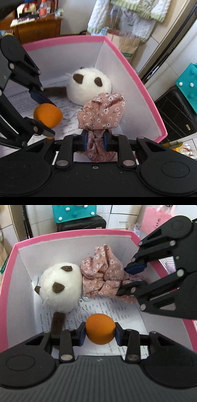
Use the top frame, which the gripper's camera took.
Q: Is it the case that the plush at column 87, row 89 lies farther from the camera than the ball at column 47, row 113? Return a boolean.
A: true
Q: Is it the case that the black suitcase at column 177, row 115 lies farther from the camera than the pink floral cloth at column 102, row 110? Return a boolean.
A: true
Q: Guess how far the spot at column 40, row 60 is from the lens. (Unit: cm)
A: approximately 18.3 cm
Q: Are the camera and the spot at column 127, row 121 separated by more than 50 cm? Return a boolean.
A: false
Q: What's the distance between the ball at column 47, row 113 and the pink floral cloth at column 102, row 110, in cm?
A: approximately 7.8 cm
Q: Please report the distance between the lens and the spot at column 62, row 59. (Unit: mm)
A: approximately 206 mm
